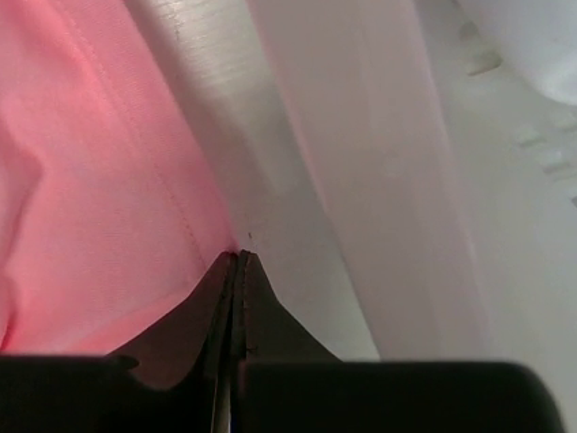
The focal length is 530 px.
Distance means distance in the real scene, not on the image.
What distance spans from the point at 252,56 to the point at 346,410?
12.8 centimetres

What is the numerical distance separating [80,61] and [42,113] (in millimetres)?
19

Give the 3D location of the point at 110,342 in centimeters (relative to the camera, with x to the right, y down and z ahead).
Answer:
(-5.8, 4.1, 17.0)

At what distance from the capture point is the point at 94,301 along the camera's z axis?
0.539 feet

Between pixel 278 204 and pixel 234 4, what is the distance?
60mm

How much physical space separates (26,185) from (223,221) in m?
0.059

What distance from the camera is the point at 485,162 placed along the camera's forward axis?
16.4 cm

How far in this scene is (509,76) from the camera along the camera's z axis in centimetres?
15.2

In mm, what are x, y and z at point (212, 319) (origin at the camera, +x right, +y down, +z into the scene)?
(-14, 18, 95)

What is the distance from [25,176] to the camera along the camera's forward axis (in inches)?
5.93

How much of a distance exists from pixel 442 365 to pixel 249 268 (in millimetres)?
95

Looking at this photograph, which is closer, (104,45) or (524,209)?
(104,45)

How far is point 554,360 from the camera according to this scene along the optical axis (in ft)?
0.662

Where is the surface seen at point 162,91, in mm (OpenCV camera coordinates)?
(-34, -34, 142)

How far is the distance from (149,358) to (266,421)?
0.161 feet

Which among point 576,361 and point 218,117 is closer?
point 218,117

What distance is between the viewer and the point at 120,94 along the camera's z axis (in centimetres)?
14.1

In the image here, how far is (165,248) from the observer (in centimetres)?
15.9

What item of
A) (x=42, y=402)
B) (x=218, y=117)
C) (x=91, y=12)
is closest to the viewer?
(x=42, y=402)

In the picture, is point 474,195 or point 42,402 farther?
point 474,195

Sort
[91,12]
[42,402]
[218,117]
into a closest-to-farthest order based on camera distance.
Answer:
[42,402], [91,12], [218,117]

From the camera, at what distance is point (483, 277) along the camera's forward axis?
18.2 centimetres

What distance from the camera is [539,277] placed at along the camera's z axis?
185mm
